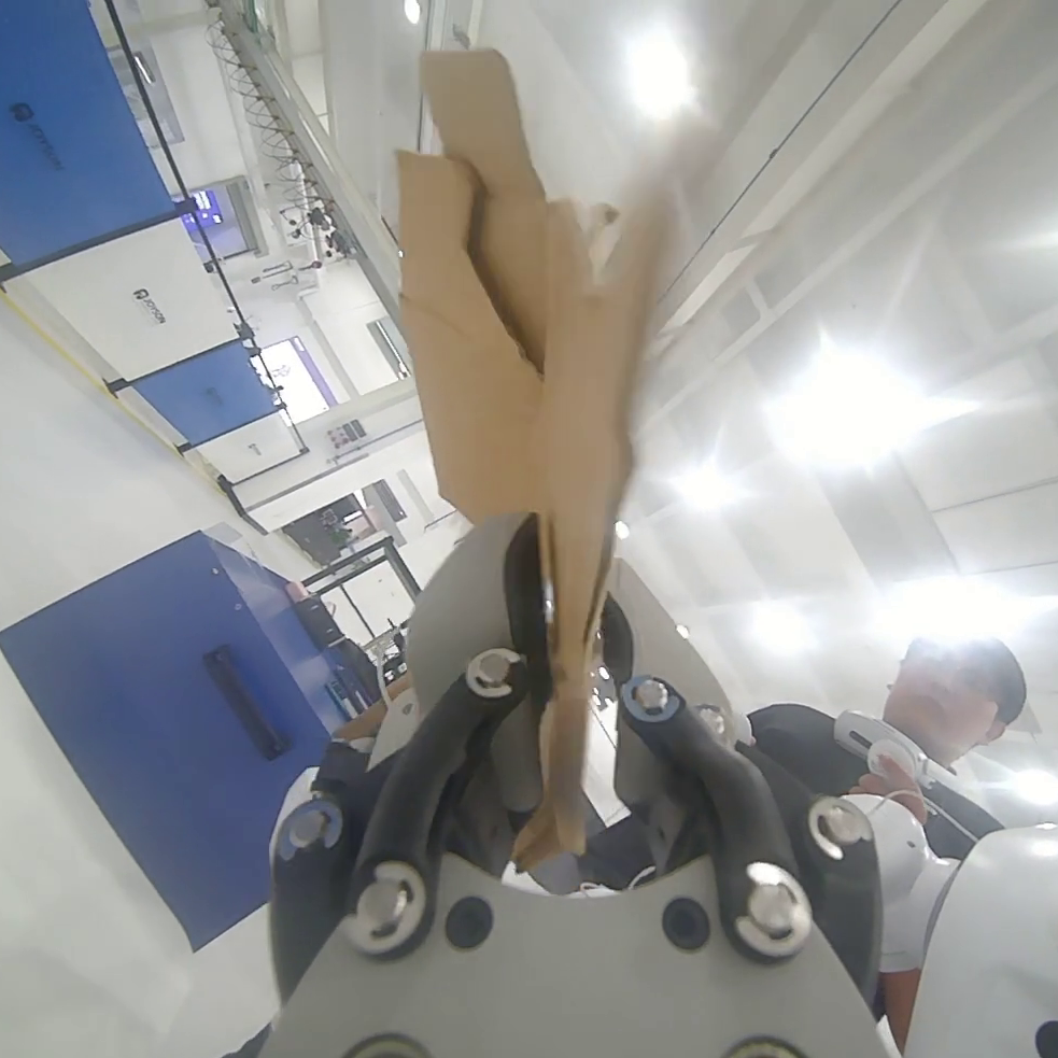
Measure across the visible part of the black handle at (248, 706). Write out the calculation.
True span ≈ 13.8 cm
Endpoints: (212, 650), (280, 754)
Span in pixels = √((280 − 212)² + (754 − 650)²) = 124 px
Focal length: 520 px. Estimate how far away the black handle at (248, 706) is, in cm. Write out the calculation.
Depth = focal length × true span / span in pixels = 520 × 13.8 / 124 = 57.9 cm
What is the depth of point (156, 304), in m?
3.22
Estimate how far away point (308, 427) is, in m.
5.79
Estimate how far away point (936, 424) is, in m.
3.62
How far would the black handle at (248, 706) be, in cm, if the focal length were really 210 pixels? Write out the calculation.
Depth = focal length × true span / span in pixels = 210 × 13.8 / 124 = 23.4 cm
